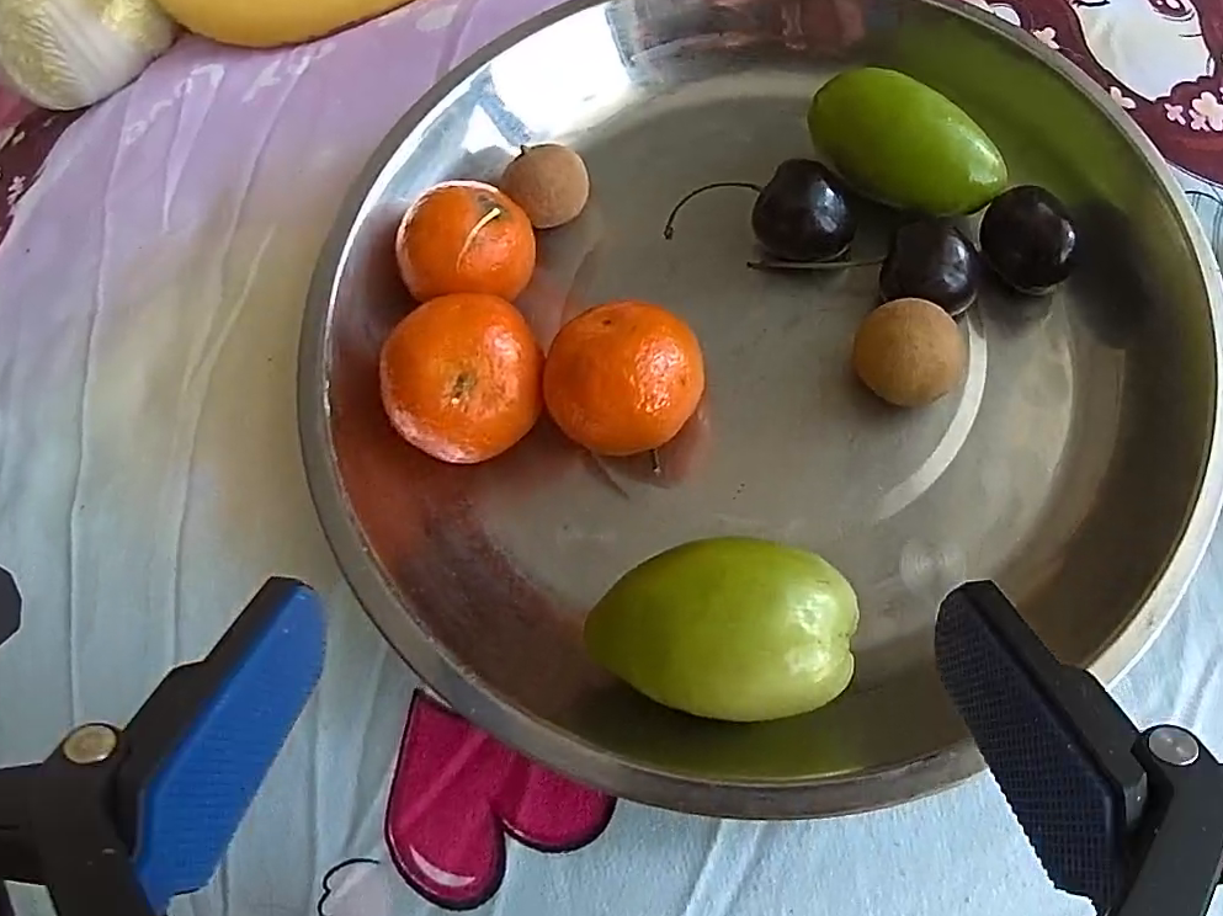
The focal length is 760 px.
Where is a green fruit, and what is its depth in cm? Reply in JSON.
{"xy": [729, 627], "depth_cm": 13.1}
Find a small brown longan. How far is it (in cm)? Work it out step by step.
Pixel: (551, 176)
Edges: (523, 152), (577, 216)
Apparent size = √((577 − 523)² + (216 − 152)²) = 84 px
True size ≈ 2.4 cm
Distance from the camera = focal length × true size / apparent size = 760 × 2.4 / 84 = 21.7 cm
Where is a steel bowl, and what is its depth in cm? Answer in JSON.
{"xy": [1078, 461], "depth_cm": 16.1}
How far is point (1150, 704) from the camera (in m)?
0.128
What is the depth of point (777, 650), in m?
0.128
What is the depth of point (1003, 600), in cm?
9.3
